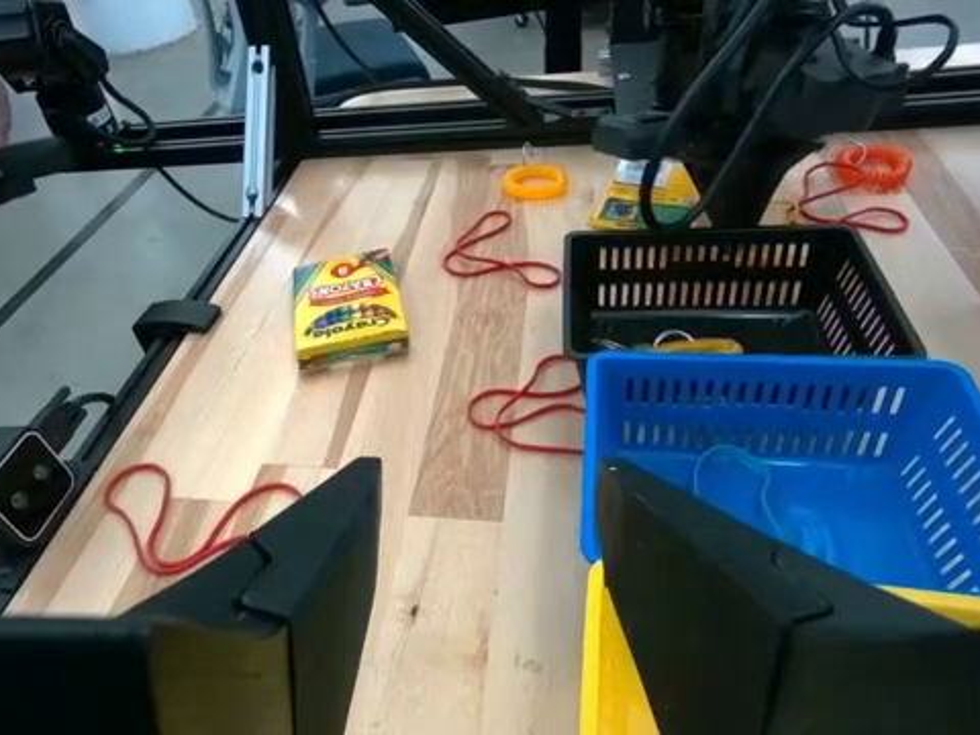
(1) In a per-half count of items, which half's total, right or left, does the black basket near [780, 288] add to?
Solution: Right
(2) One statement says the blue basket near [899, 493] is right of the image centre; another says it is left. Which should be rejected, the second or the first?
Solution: The second
